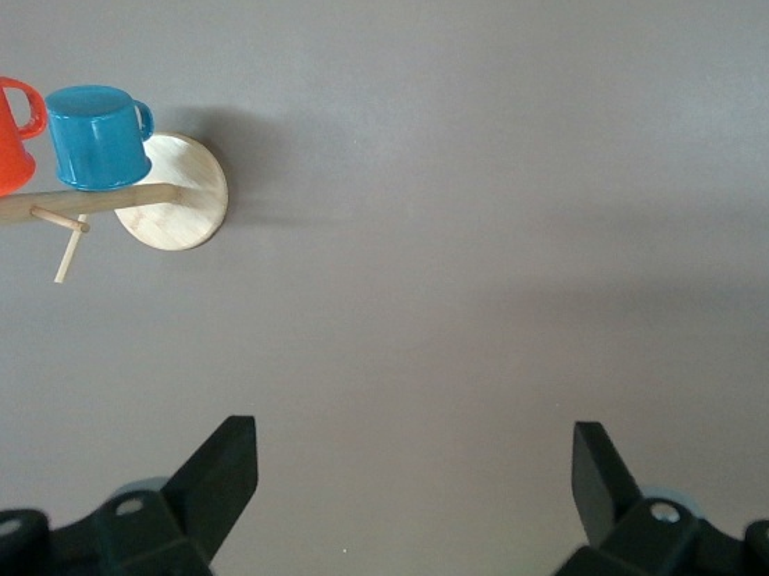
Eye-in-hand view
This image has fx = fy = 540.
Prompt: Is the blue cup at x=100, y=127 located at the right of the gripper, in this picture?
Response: no

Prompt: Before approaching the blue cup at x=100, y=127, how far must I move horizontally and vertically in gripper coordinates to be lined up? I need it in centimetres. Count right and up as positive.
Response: -27.4, 13.6

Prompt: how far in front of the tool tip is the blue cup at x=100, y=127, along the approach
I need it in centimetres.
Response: 28.4

